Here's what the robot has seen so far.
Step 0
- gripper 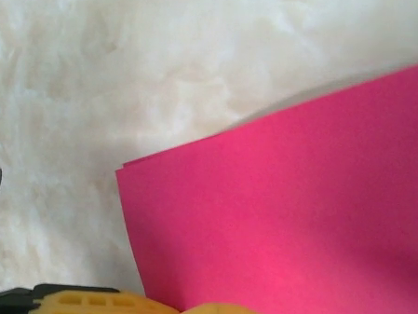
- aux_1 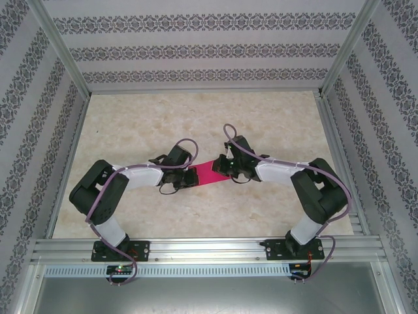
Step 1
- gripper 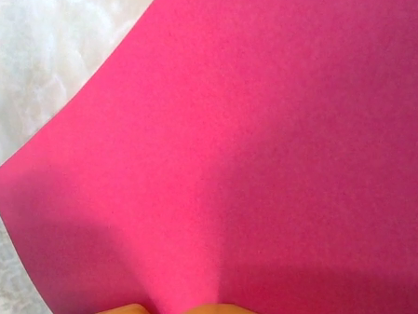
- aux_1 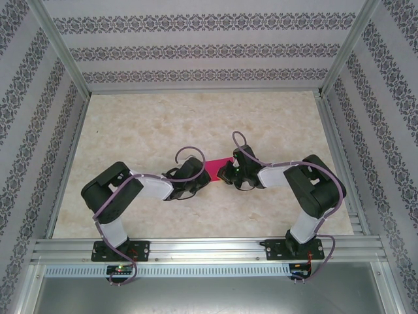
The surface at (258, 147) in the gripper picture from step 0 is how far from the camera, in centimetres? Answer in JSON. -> {"answer_cm": 13.2}
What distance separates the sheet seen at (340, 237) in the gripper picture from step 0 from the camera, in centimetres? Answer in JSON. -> {"answer_cm": 11.3}
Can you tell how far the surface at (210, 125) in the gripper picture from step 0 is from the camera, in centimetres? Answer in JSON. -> {"answer_cm": 14.9}
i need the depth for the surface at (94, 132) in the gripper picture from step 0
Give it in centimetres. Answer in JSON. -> {"answer_cm": 21.0}
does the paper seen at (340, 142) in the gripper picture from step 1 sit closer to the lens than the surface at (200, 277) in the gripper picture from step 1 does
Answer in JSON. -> {"answer": true}
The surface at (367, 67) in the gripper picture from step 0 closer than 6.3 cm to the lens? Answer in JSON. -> {"answer": false}
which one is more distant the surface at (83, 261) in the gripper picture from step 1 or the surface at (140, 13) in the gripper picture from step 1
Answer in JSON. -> {"answer": "surface at (83, 261) in the gripper picture from step 1"}
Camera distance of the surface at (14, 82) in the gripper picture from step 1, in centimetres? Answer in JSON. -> {"answer_cm": 16.2}
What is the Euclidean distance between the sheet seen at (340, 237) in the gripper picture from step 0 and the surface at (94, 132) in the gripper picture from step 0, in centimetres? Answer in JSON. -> {"answer_cm": 14.9}
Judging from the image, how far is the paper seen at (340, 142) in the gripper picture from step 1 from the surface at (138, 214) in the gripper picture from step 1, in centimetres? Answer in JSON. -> {"answer_cm": 6.8}
